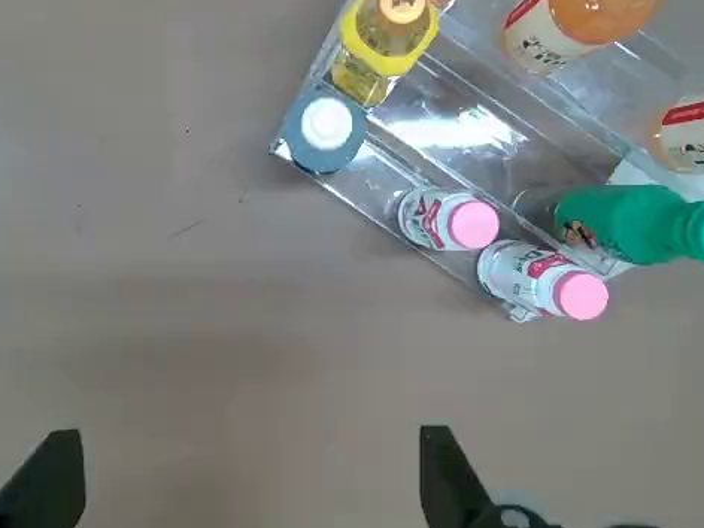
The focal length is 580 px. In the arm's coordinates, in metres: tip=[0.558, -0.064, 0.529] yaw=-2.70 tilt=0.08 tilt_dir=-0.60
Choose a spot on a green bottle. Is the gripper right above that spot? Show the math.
Green bottle: pixel (646, 225)
Spot straight below the gripper: (301, 254)
Error right in the image: about 0.266 m
Error up in the image: about 0.040 m
Image right, in the arm's axes = (cos(yaw), sin(yaw)) = (cos(-2.70), sin(-2.70)) = (-0.904, -0.427)
Image up, in the arm's axes = (-sin(yaw), cos(yaw)) = (0.427, -0.904)
Move = error right * image right + error up * image up = 0.266 * (-0.904, -0.427) + 0.040 * (0.427, -0.904) = (-0.223, -0.150) m
Target = tip + move = (0.558, -0.064) + (-0.223, -0.150) = (0.335, -0.214) m
Length of the move = sqrt((-0.223)^2 + (-0.150)^2) = 0.269 m
Lined up (within 0.02 m)? 0.269 >= 0.02, so no
